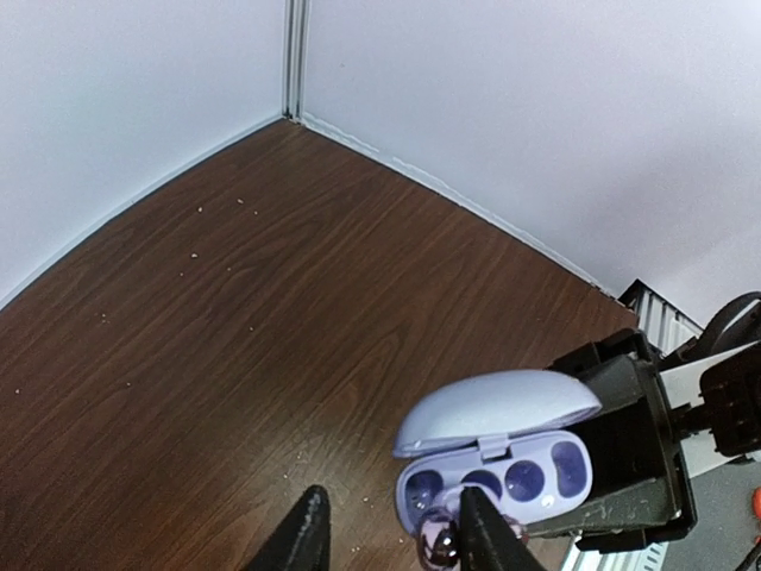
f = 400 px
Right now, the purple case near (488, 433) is 30 millimeters from the gripper tips.
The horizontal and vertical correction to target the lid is 29 millimeters to the right and 21 millimeters up.
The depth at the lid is 99 millimeters.
